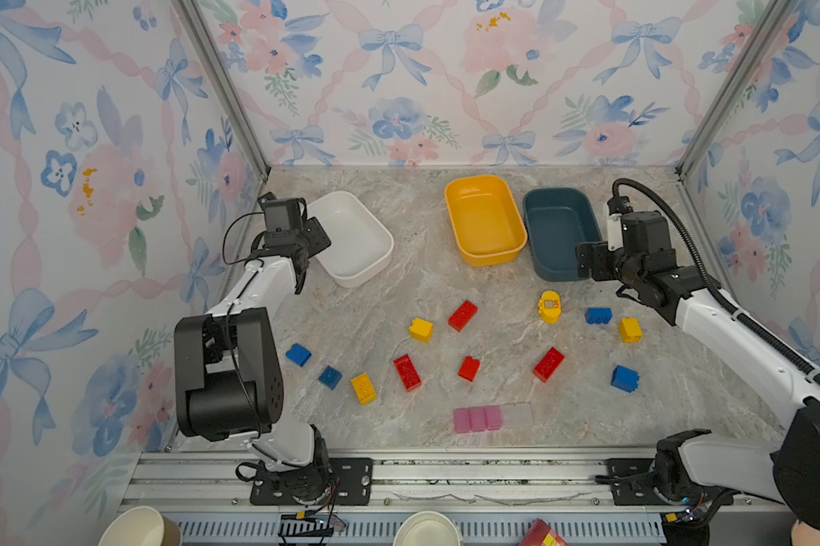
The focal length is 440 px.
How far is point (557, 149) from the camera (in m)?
1.22
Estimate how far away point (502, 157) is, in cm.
124.8
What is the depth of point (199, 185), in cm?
97.2
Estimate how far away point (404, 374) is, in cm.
86.0
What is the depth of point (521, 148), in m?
1.22
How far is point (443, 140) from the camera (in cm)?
120.3
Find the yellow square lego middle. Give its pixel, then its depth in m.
(420, 330), 0.909 m
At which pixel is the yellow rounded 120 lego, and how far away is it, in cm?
(550, 301), 94.6 cm
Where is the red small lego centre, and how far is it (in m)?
(470, 366), 0.881 m
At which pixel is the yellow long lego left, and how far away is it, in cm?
(362, 382), 84.8 cm
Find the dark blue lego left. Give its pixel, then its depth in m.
(330, 377), 0.858 m
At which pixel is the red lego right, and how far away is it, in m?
(553, 357), 0.880 m
